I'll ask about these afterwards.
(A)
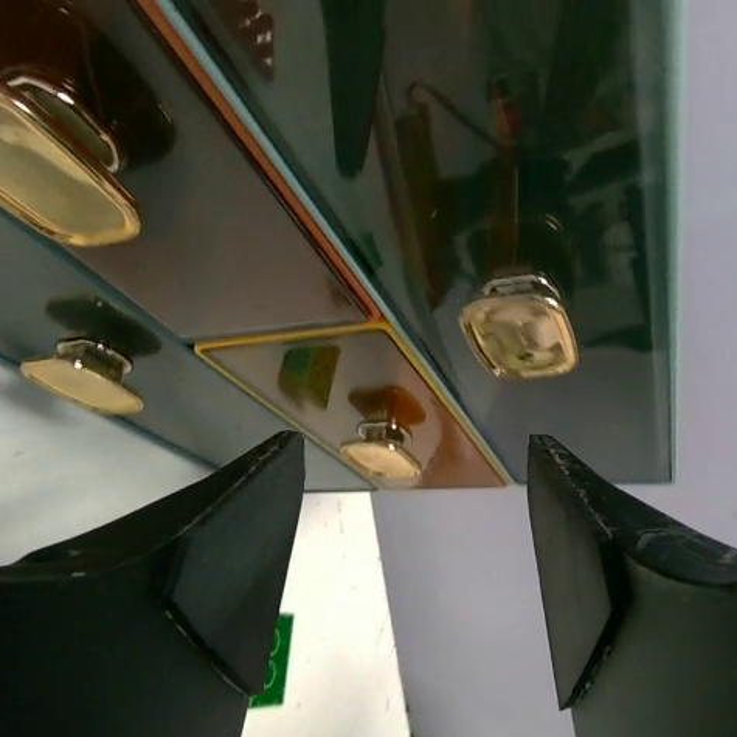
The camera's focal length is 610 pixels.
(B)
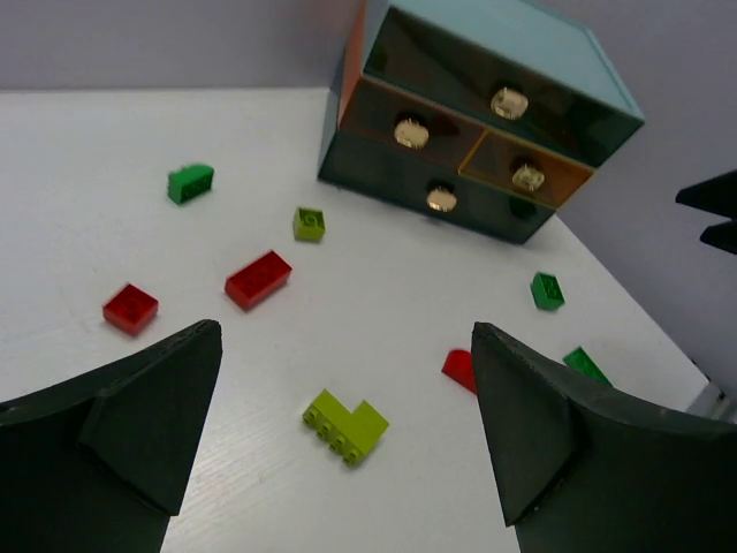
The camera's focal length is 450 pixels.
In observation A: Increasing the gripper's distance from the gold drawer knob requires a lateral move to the right.
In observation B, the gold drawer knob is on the right.
